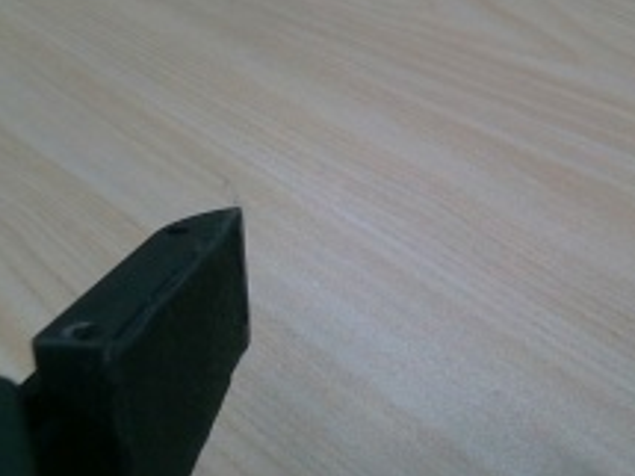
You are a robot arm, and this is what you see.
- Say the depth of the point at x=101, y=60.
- 0.218 meters from the camera.
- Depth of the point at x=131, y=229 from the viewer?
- It's roughly 0.170 meters from the lens.
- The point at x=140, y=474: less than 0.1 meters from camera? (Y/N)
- Y
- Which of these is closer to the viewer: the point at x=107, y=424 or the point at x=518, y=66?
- That's the point at x=107, y=424.
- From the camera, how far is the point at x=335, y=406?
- Looks like 0.134 meters.
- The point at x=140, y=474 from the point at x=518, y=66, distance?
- Straight line: 0.169 meters.
